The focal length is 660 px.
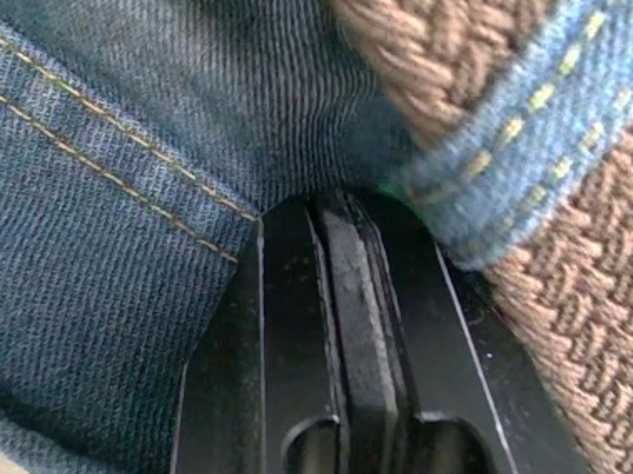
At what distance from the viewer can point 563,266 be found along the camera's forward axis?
67 mm

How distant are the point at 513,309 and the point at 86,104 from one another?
0.057 metres

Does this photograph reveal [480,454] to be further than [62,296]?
No

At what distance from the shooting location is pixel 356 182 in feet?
0.291

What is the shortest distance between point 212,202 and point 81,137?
0.019 metres

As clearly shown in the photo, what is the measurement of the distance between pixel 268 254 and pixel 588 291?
33 mm

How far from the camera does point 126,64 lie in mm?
84

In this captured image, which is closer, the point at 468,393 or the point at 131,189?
the point at 468,393

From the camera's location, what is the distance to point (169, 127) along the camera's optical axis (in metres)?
0.088

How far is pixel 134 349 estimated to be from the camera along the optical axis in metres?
0.088

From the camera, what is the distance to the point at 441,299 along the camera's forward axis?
0.066 metres

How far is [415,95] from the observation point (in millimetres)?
62

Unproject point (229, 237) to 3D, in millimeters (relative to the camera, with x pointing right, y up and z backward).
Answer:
(-12, 0, -90)

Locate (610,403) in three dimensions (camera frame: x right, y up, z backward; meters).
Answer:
(0.031, -0.018, -0.073)

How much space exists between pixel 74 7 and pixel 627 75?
2.53 inches

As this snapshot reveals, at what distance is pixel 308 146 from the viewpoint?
0.294ft

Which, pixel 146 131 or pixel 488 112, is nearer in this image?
pixel 488 112

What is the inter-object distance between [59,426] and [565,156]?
0.236 feet

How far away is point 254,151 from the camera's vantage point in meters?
0.090

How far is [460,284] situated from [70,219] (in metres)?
0.050

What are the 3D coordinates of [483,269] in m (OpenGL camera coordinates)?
(0.017, -0.003, -0.068)
